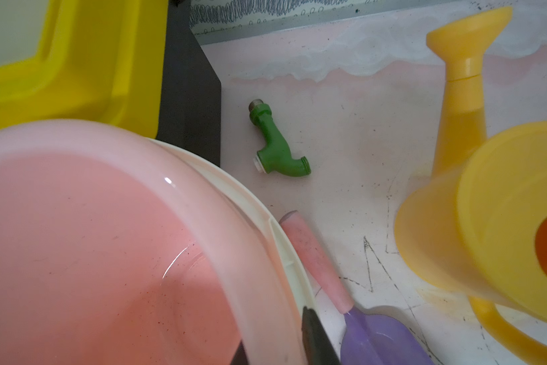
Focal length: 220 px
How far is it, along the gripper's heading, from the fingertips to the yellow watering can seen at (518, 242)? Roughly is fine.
1 inch.
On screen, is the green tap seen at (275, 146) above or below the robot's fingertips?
In the picture, the green tap seen at (275, 146) is above the robot's fingertips.
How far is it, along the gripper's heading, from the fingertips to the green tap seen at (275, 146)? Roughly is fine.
7 inches.
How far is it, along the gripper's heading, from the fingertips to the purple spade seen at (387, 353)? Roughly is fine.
2 inches.
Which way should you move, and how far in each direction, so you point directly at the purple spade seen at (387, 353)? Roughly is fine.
Right 4 inches / down 5 inches.
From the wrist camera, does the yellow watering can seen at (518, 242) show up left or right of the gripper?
Right.
